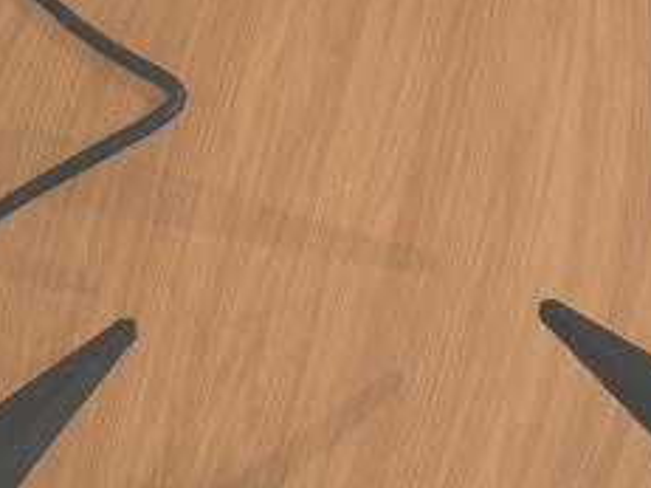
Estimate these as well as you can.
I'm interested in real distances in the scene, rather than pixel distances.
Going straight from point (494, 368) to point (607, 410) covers 47 millimetres.
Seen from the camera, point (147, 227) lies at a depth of 155 millimetres.
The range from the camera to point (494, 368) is 160 millimetres.
